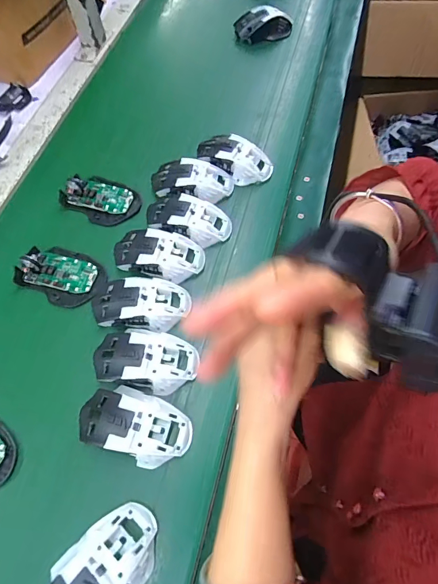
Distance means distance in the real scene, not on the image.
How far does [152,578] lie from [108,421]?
0.145 metres

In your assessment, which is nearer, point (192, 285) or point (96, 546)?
point (96, 546)

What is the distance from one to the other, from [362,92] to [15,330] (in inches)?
45.10

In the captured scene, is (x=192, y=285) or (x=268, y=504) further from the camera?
(x=192, y=285)

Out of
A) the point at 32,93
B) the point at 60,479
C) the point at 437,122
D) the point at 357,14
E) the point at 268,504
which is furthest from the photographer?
the point at 437,122

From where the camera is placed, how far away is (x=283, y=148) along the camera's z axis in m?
0.570

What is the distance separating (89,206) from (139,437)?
0.328 meters

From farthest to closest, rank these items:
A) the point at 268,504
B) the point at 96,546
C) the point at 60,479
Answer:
the point at 60,479 → the point at 96,546 → the point at 268,504

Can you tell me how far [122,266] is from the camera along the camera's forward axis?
0.465m

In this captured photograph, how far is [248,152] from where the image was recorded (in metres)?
0.529

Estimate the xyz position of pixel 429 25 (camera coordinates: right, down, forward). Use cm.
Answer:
(56.0, -71.2, 96.9)

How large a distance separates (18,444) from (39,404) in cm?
4.3

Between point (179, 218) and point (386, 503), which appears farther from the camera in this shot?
point (179, 218)

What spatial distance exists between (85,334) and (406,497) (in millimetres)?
359

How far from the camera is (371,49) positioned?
1012 millimetres

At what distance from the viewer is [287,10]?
731 mm

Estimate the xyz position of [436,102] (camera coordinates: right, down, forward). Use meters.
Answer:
(0.684, -0.597, 1.142)

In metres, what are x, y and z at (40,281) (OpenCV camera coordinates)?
(-0.228, -0.013, 0.463)

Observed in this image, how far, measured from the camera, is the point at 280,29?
692 mm

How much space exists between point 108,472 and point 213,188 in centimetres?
37.0

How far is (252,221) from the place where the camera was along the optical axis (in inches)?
19.69

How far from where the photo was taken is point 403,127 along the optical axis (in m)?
1.067

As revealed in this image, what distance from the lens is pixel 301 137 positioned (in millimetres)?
584
